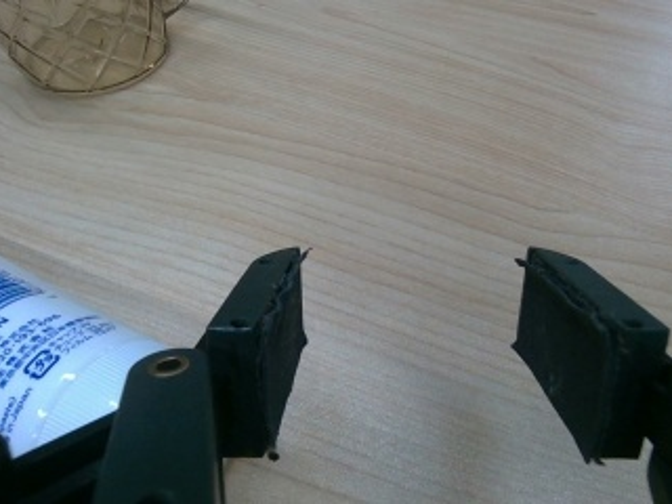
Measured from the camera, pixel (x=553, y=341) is 84mm away.
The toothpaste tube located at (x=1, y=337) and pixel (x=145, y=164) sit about 96mm from each other.
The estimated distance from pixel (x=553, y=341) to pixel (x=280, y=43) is 210mm.
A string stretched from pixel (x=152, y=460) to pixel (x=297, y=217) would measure 126mm.
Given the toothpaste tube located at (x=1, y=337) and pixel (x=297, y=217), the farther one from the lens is pixel (x=297, y=217).
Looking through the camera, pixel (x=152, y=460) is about 52mm away.
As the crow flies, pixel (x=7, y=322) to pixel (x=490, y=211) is 152mm.
